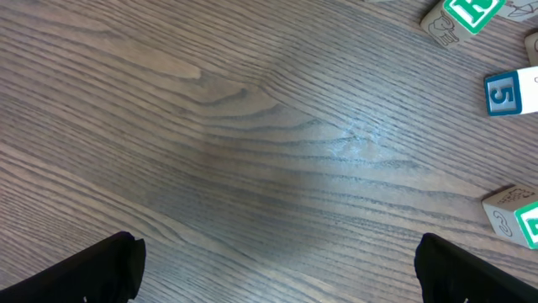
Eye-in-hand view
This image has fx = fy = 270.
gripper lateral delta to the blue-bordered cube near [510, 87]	right 0.17 meters
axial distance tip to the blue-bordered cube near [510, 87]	0.12 meters
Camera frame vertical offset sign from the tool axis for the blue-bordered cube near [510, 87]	up
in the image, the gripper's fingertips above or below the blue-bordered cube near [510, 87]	below
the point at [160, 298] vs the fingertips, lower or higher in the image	lower
